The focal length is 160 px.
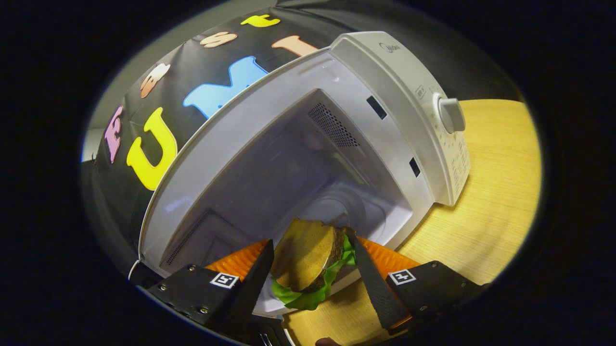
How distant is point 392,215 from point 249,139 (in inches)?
6.60

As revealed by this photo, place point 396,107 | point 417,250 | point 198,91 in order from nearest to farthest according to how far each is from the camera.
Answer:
point 396,107
point 417,250
point 198,91

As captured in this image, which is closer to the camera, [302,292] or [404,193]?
[302,292]

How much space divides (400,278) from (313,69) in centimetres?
16.4

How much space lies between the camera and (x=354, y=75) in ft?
0.319

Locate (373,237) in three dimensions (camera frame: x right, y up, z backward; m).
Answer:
(0.068, -0.074, -0.156)

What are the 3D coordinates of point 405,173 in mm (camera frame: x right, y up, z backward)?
(91, 7, -134)

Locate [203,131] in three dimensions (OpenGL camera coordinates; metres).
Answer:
(-0.068, 0.034, -0.078)

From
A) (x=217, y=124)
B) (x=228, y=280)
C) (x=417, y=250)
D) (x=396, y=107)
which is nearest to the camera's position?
(x=228, y=280)

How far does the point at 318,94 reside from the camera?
10.4cm

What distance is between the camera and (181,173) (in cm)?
7.8

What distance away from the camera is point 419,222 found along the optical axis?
6.46 inches

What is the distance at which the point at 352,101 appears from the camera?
0.343ft

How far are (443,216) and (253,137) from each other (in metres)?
0.227

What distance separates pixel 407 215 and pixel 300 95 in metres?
0.168

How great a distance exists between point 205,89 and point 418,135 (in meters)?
0.673

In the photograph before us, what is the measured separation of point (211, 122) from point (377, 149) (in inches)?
4.95

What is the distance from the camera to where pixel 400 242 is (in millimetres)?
151

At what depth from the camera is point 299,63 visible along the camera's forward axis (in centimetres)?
8.3

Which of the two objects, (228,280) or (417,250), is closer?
(228,280)

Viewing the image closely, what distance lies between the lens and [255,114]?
0.287 feet

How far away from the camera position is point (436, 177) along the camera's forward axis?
12.9 centimetres
